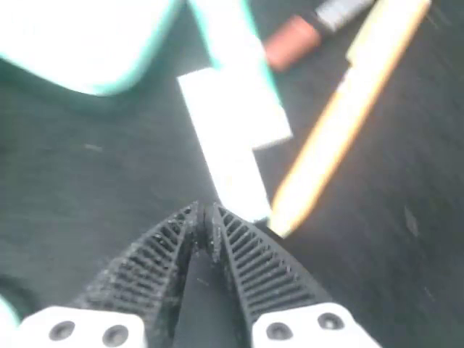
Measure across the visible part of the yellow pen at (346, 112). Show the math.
Actual size ≈ 2.0 cm
Edge pixels: (328, 102), (364, 123)
Apparent size = sqrt((364 - 328)^2 + (123 - 102)^2) = 42 px
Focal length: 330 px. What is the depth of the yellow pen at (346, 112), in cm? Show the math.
Depth = focal length * actual size / apparent size = 330 * 2.0 / 42 = 15.7 cm
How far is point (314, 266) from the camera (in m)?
0.150
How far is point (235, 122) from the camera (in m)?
0.144
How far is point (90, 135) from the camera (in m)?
0.144
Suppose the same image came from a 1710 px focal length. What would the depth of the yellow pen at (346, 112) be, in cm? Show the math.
Depth = focal length * actual size / apparent size = 1710 * 2.0 / 42 = 81.4 cm
